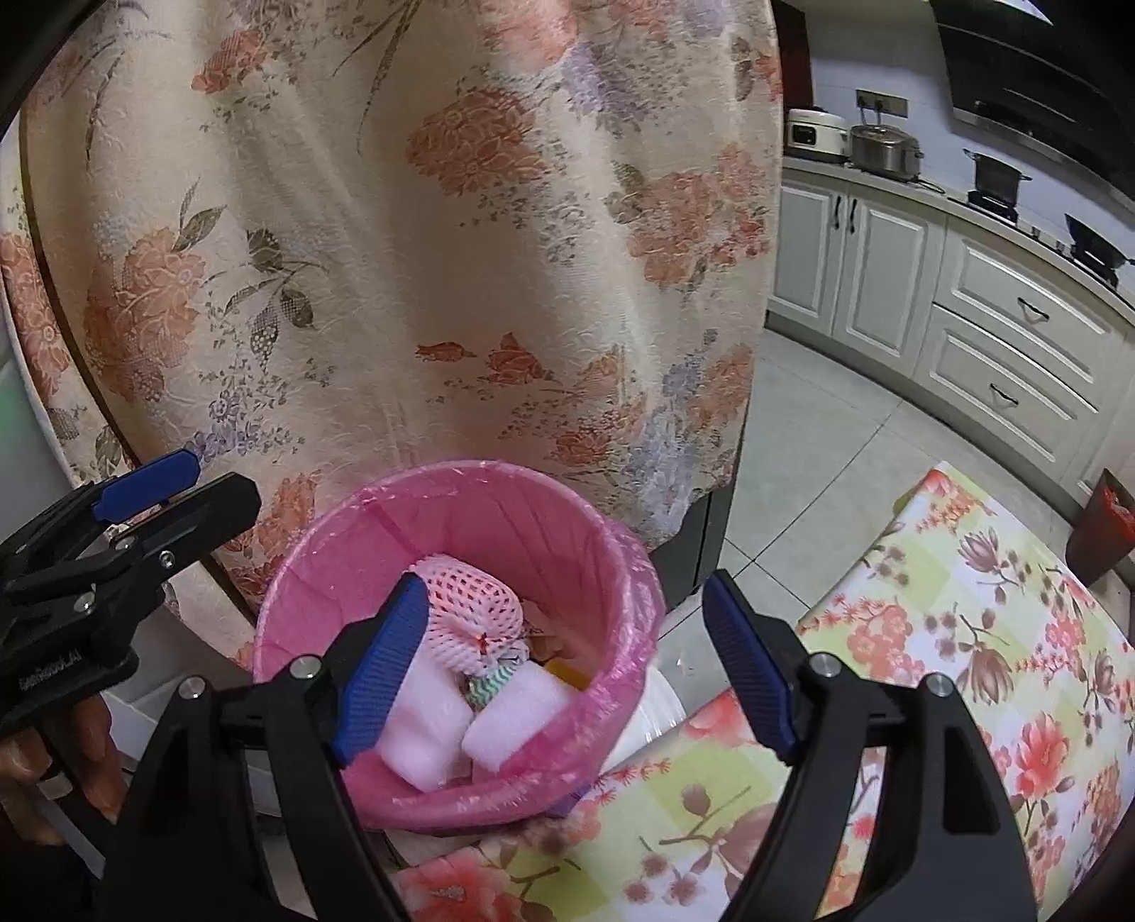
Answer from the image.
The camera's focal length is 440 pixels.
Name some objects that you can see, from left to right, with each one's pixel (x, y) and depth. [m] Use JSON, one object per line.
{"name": "white foam block", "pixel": [428, 720], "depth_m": 0.238}
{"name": "pink foam fruit net", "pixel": [474, 617], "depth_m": 0.283}
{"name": "white foam block", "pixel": [533, 696], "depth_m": 0.237}
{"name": "pink trash bin", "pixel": [600, 588], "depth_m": 0.271}
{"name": "white kitchen cabinet", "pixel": [813, 217], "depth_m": 1.230}
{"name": "white kitchen cabinet", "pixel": [894, 246], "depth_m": 1.016}

